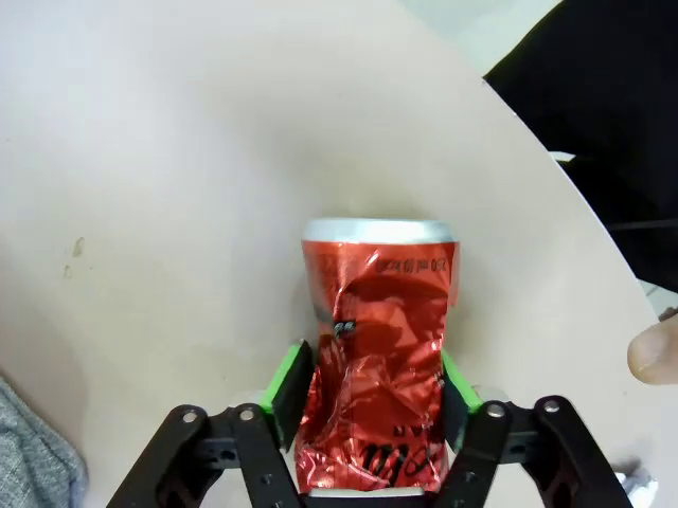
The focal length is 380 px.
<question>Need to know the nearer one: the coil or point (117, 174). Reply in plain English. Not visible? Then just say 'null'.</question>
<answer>null</answer>
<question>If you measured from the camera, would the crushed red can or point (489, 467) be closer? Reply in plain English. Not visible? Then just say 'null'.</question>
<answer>Point (489, 467), by the look of it.</answer>
